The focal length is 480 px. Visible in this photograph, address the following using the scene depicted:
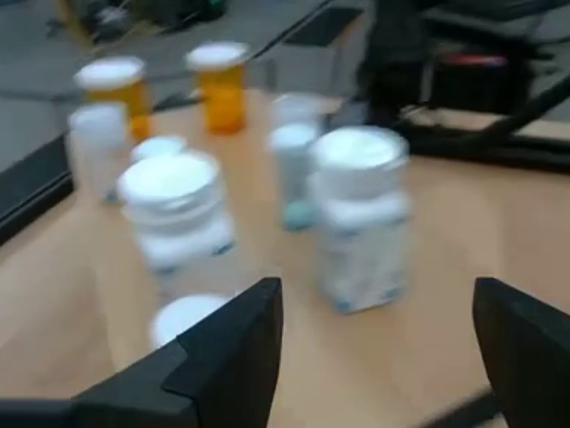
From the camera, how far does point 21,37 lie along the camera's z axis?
4.600 meters

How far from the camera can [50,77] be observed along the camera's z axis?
3.701 m

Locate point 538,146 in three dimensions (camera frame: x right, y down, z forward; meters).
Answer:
(0.366, -0.098, 0.652)

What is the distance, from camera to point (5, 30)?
4.856 m

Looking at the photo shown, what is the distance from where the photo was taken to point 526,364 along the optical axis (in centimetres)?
7.8

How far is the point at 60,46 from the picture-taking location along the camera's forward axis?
4358mm

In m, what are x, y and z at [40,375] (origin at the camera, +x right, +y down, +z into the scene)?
(-0.200, 0.133, 0.410)

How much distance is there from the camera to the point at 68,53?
4.148m

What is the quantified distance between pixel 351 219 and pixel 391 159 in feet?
0.106

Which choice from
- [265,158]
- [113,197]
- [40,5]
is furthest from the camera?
[40,5]

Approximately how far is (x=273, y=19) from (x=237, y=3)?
67.5cm

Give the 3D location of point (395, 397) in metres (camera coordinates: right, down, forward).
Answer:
(0.049, 0.082, 0.206)

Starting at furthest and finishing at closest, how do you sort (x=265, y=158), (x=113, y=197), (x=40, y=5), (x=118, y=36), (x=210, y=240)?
(x=40, y=5), (x=118, y=36), (x=265, y=158), (x=113, y=197), (x=210, y=240)

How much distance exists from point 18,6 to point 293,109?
6.380 metres

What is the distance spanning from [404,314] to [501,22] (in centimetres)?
103.0

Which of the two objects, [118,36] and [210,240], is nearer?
[210,240]

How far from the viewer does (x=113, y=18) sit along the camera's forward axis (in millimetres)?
4623

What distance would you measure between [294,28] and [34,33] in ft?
8.077

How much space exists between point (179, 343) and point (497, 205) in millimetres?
574

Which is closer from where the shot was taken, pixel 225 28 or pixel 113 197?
pixel 113 197

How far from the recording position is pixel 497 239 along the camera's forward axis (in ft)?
1.699

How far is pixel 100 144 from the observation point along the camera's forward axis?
1.053 ft
